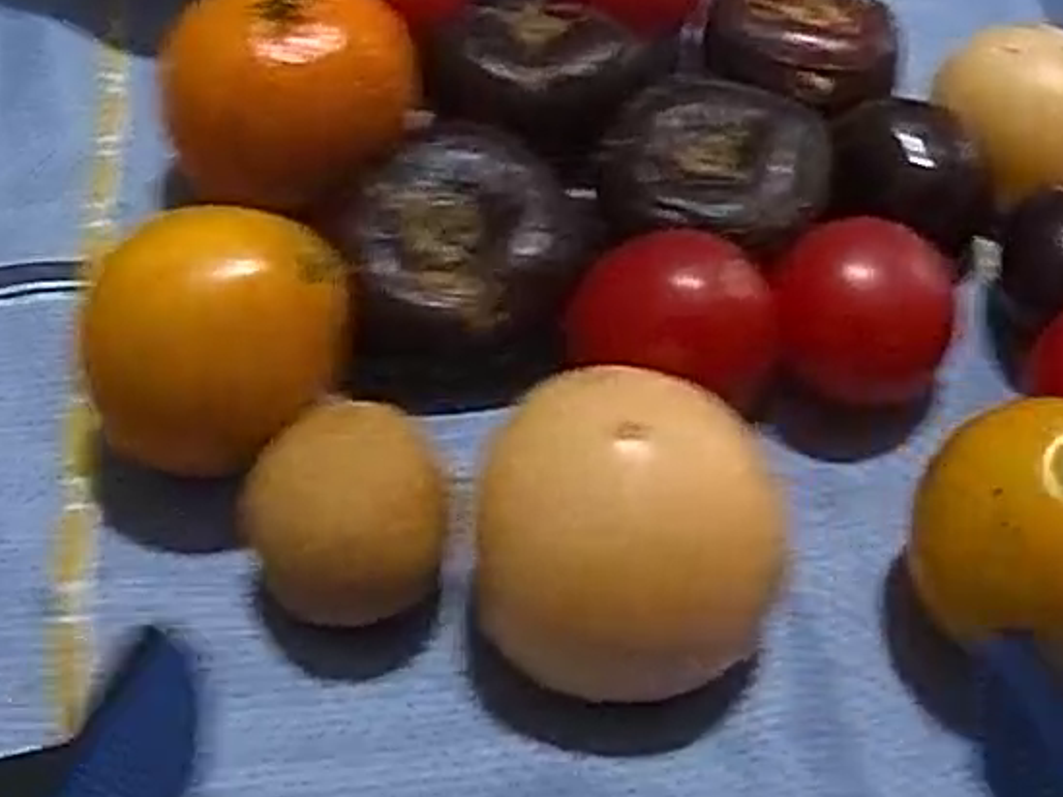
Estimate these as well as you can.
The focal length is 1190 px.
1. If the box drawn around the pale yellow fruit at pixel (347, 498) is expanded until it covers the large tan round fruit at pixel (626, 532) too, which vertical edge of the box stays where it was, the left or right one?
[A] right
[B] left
B
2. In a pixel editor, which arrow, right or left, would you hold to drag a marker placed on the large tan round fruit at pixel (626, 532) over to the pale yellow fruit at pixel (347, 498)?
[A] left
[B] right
A
